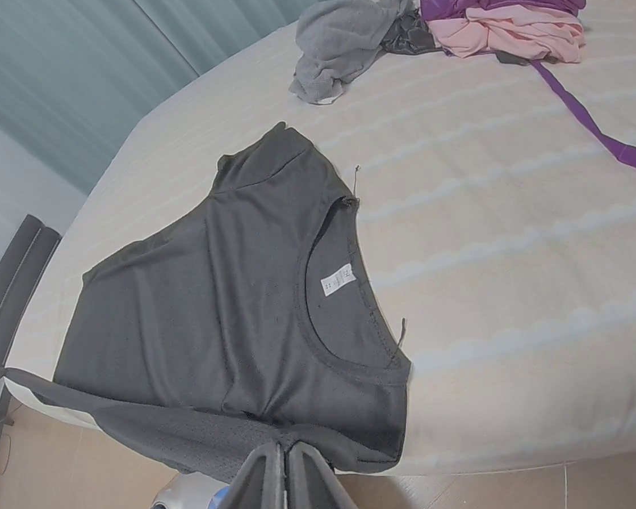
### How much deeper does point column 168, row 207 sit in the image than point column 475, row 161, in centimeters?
23.8

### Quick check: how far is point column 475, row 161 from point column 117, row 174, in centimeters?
112.6

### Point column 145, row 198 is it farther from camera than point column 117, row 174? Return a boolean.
False

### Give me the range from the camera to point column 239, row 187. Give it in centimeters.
41.5

